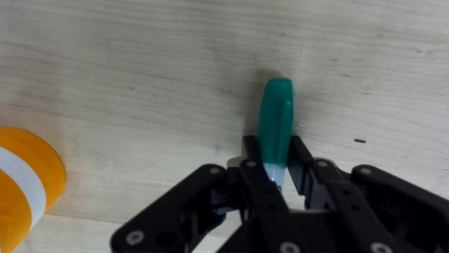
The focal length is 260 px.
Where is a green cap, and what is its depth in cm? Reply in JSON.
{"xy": [276, 116], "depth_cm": 14.8}
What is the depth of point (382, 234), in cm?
7.4
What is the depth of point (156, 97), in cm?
16.2
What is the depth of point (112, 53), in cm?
15.1
